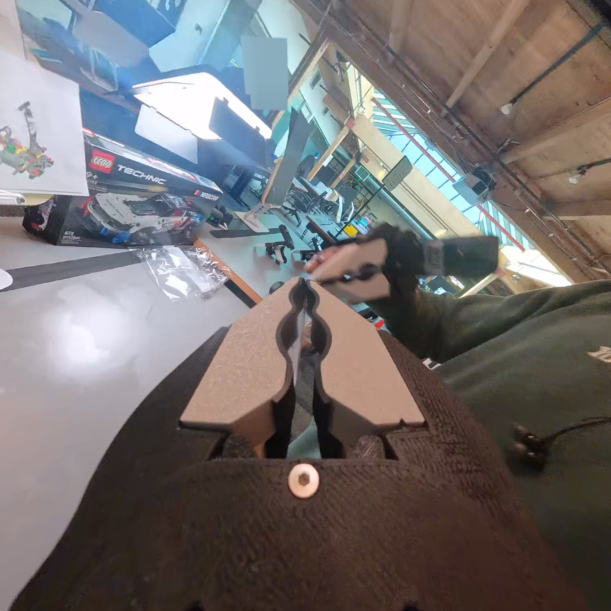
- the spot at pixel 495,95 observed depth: 3.465 m
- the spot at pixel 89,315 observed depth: 0.541 m
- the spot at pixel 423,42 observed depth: 3.739 m
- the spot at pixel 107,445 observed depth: 0.414 m
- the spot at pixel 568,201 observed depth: 4.047 m
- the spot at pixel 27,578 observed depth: 0.288 m
